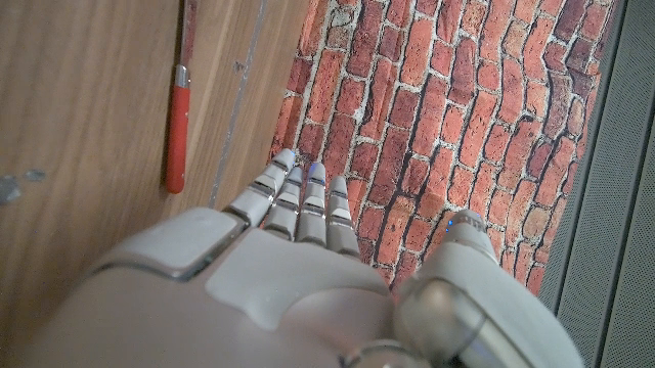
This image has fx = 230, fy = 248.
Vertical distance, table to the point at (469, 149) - 49.0 centimetres.
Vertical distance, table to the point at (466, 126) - 46.5 centimetres.
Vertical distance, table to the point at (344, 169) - 18.9 centimetres.
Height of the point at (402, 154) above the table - 32.1 centimetres.
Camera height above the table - 12.9 centimetres.
